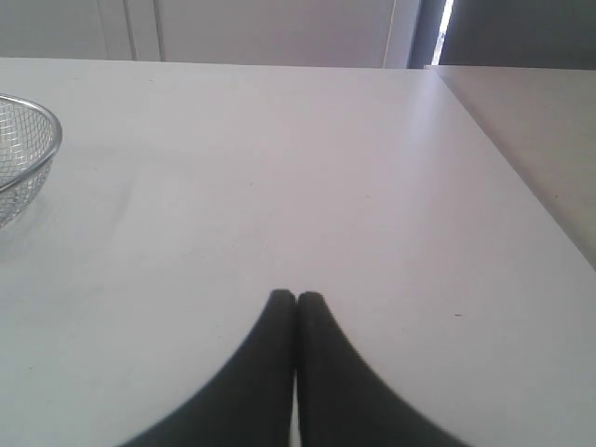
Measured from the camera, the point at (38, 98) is 583 mm away.
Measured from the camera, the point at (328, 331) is 92 mm away.
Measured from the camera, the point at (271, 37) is 849 mm away.
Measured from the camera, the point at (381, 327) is 310 mm away.
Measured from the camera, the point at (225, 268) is 351 mm away.
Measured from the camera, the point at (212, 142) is 510 mm away.
